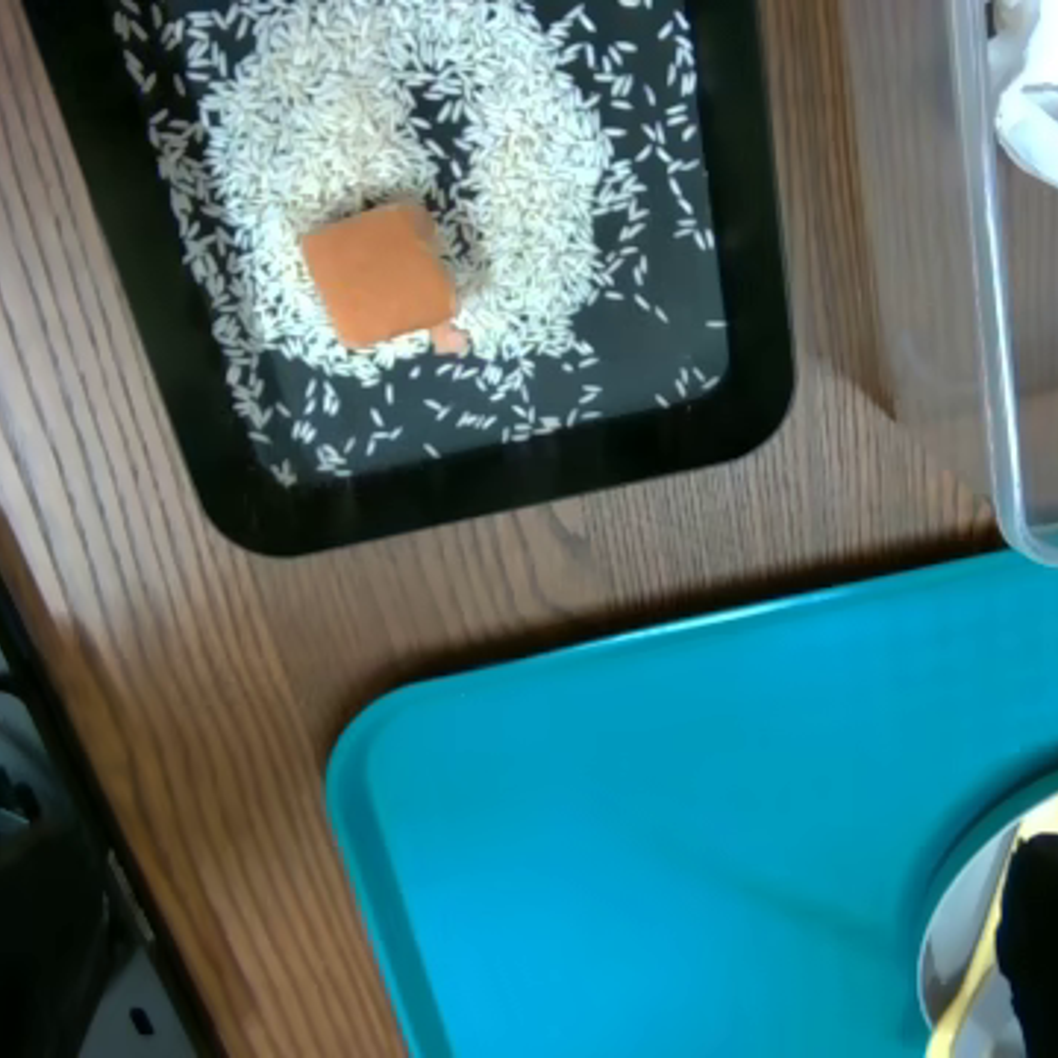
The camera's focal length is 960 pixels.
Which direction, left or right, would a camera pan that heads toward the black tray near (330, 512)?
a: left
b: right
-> a
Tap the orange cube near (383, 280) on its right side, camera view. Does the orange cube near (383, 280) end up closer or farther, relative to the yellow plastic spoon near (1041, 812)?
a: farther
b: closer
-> a
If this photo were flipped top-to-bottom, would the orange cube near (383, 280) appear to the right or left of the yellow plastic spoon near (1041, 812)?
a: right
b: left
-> b
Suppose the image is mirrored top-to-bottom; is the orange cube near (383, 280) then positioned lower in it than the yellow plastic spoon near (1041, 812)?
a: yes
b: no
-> a
